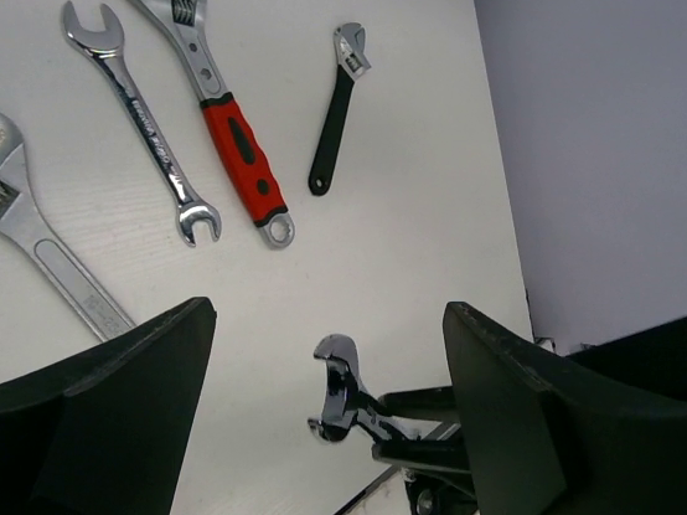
Q1. how much behind the combination wrench at (143, 118) is the small black adjustable wrench at (334, 111)
[inches]
A1. 5 inches.

Q2. What's the depth of the spot at (48, 179) in this frame? [inches]
A2. 12 inches.

Q3. distance from camera to the silver adjustable wrench at (11, 216)? [inches]
A3. 11 inches.

Q4. From the camera, how far is the red-handled adjustable wrench at (233, 148)? [inches]
A4. 15 inches.

Q5. what depth is the spot at (542, 209) at
[inches]
A5. 29 inches.

Q6. Tell me the distance from the viewpoint to the spot at (615, 369). [inches]
A6. 6 inches.

Q7. Which lies at the greater depth: the spot at (455, 408) or the spot at (150, 139)?
A7. The spot at (150, 139).

